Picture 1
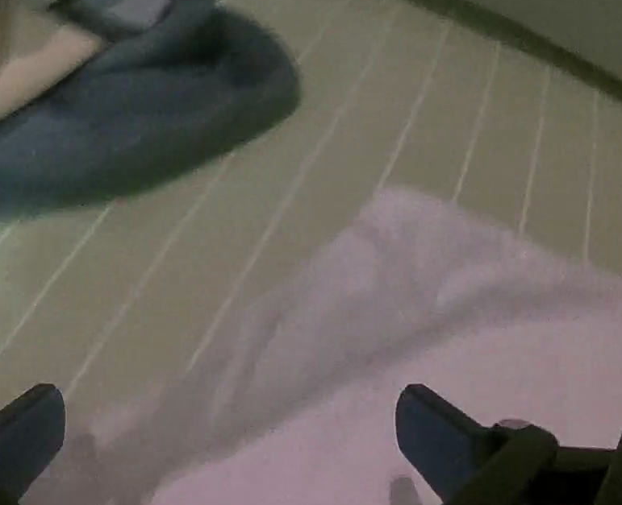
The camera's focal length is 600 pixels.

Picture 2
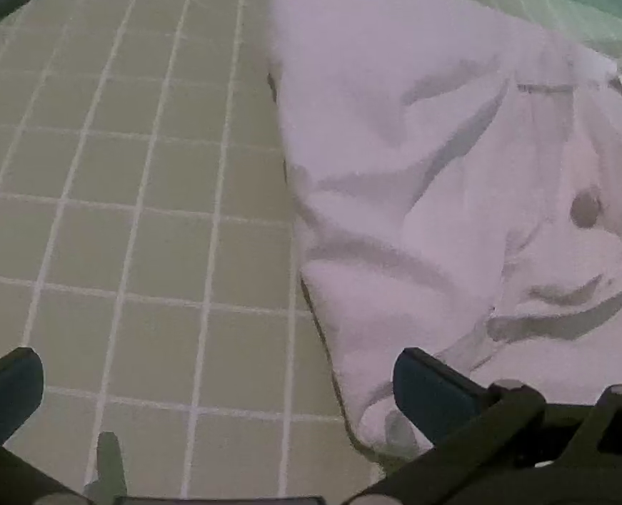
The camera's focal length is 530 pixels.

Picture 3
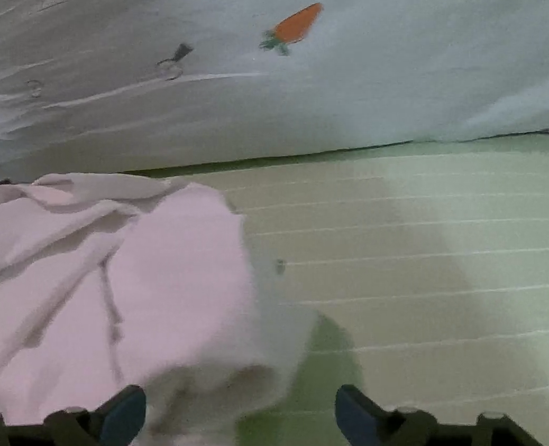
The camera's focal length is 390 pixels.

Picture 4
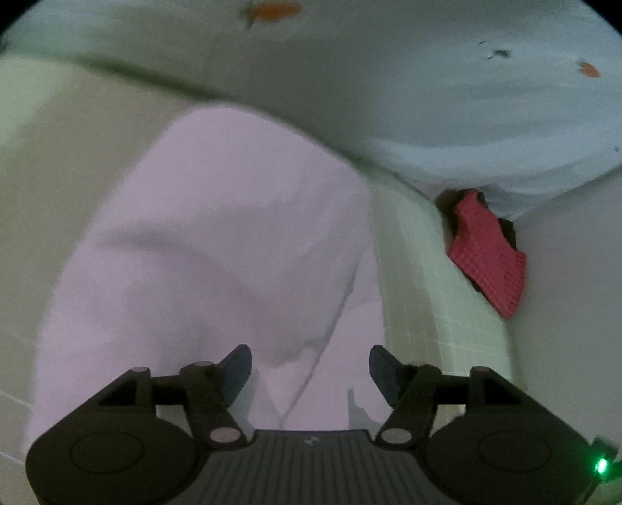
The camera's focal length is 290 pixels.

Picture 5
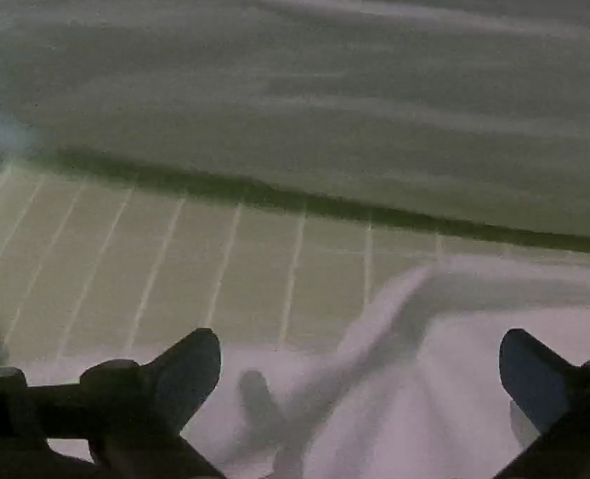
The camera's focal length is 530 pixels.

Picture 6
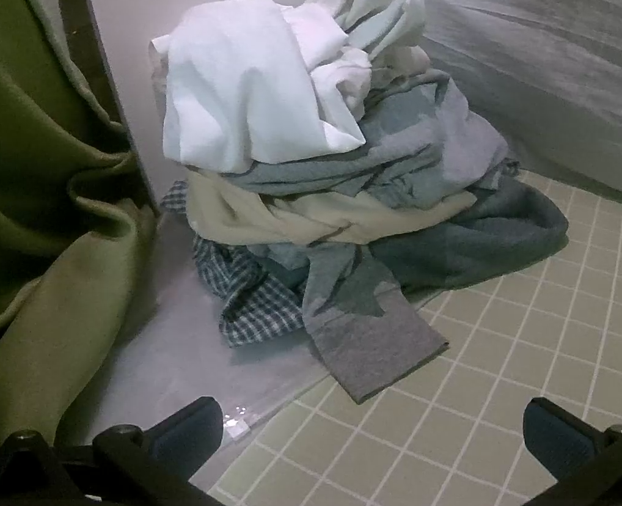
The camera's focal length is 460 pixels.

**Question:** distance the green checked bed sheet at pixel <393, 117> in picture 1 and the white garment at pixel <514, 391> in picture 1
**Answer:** About 16.8 centimeters.

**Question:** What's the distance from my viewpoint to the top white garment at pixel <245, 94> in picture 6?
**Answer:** It's 29.7 centimeters away.

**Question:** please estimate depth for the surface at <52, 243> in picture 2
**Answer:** The camera is 22.4 centimeters from the surface at <52, 243> in picture 2.

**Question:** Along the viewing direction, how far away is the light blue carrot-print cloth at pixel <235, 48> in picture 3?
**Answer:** It's about 39.4 centimeters away.

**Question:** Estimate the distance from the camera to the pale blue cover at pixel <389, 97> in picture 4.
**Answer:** The pale blue cover at pixel <389, 97> in picture 4 sits about 36.2 centimeters away.

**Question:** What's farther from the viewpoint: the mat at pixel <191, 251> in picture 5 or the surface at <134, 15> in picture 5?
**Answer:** Probably the mat at pixel <191, 251> in picture 5.

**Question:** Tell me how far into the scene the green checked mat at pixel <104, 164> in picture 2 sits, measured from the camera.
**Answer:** It's 25.2 centimeters away.

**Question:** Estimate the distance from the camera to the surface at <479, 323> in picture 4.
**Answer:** The surface at <479, 323> in picture 4 sits about 45.6 centimeters away.

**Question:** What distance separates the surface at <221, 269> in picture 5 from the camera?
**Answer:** 27.8 centimeters or so.

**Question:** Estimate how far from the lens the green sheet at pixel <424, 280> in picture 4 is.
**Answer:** Estimated at 39.8 centimeters.

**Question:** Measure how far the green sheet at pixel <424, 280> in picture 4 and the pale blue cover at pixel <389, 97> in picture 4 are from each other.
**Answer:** It's about 28.2 centimeters.

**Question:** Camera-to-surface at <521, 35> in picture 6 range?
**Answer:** Close to 48.2 centimeters.

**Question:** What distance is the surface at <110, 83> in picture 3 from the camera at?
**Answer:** 42.5 centimeters or so.

